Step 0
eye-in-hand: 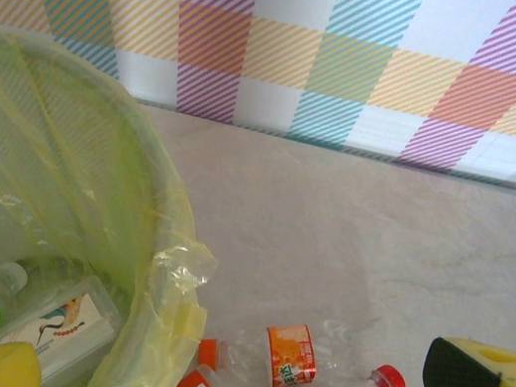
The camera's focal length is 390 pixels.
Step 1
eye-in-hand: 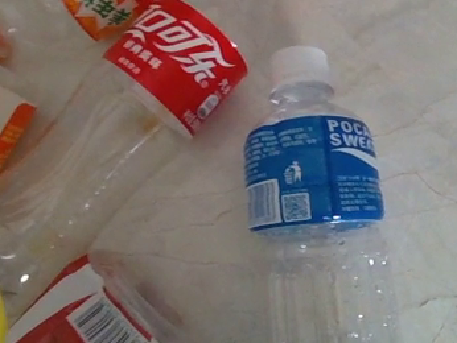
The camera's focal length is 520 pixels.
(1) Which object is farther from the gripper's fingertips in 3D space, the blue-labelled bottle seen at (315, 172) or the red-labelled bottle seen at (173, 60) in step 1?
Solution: red-labelled bottle
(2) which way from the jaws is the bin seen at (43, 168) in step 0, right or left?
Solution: left
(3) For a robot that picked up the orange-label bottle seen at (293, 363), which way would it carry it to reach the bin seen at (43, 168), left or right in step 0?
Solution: left
